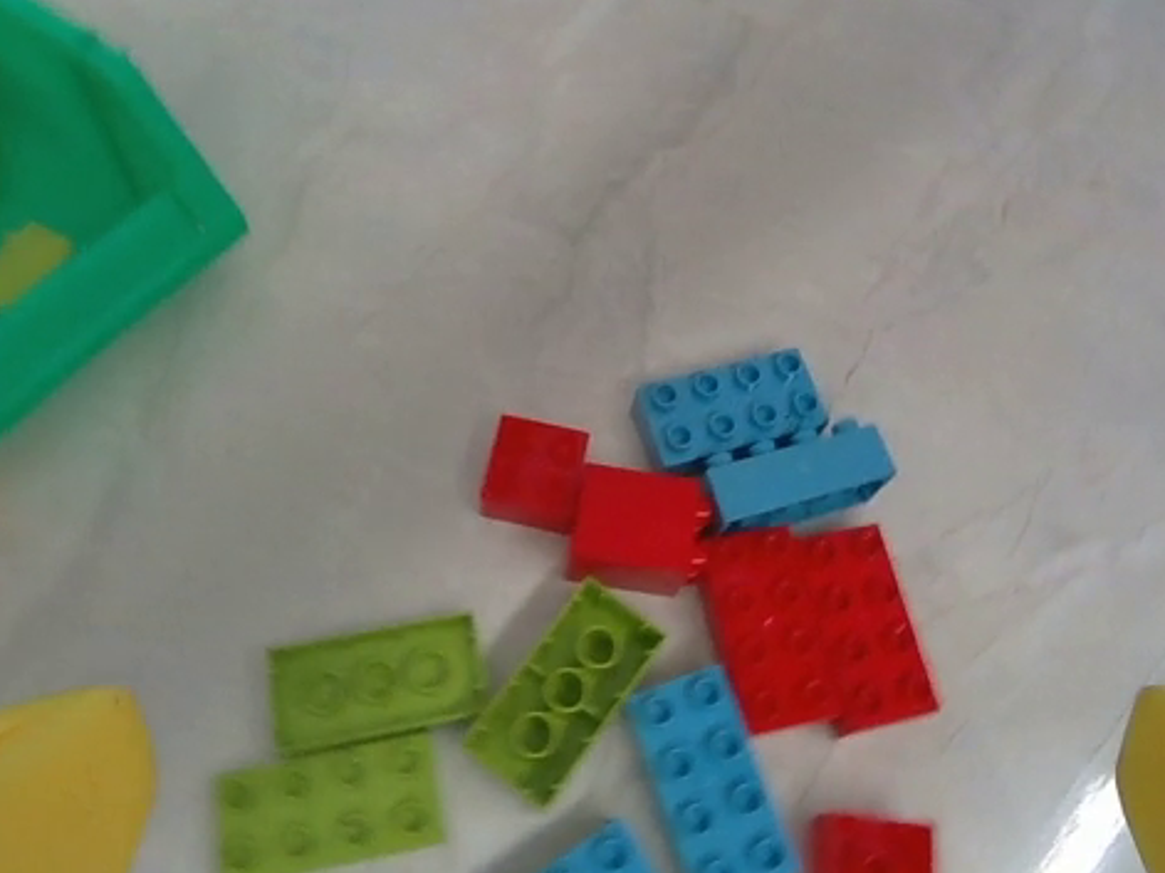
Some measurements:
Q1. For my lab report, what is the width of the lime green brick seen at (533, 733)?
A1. Best guess: 3.0 cm.

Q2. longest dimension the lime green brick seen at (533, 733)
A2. I'd put the lime green brick seen at (533, 733) at 6.2 cm.

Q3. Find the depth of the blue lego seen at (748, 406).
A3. About 34.5 cm.

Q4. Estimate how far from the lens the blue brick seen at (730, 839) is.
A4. Looks like 28.2 cm.

